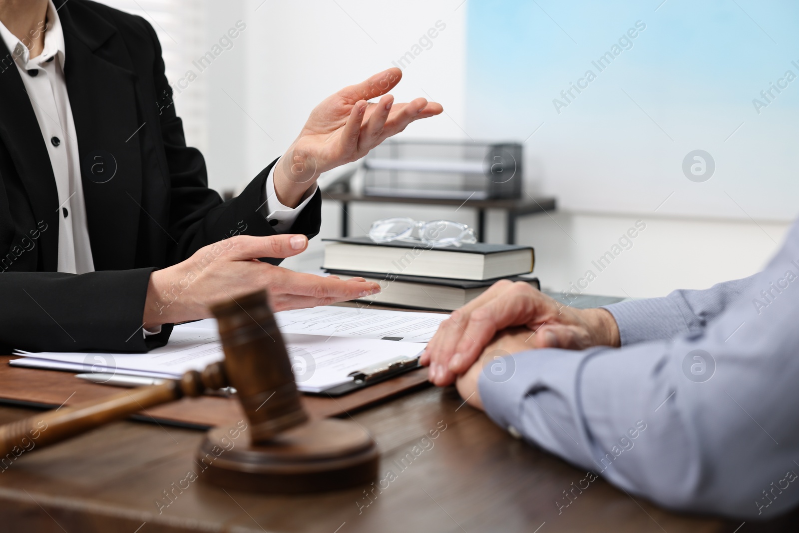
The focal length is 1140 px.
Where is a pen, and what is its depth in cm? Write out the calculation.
Location: (120, 379)
Endpoints: (75, 376), (163, 382)
Size in pixels = √((163 − 75)² + (382 − 376)²) = 88 px
Real size ≈ 6.5 cm
Depth = focal length × real size / size in pixels = 1140 × 6.5 / 88 = 84.2 cm
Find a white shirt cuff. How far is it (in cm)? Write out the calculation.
Location: (278, 209)
Endpoints: (277, 160), (285, 231)
Size in pixels = √((285 − 277)² + (231 − 160)²) = 71 px
Real size ≈ 7.7 cm
Depth = focal length × real size / size in pixels = 1140 × 7.7 / 71 = 123.6 cm
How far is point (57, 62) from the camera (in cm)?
131.3
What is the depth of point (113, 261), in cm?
130.3
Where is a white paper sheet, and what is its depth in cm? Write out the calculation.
Location: (206, 348)
Endpoints: (21, 361), (420, 351)
Size in pixels = √((420 − 21)² + (361 − 351)²) = 399 px
Real size ≈ 31.9 cm
Depth = focal length × real size / size in pixels = 1140 × 31.9 / 399 = 91.1 cm
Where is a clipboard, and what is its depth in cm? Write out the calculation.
Location: (371, 375)
Endpoints: (303, 393), (418, 359)
Size in pixels = √((418 − 303)² + (393 − 359)²) = 120 px
Real size ≈ 9.0 cm
Depth = focal length × real size / size in pixels = 1140 × 9.0 / 120 = 85.5 cm
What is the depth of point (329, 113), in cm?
120.9
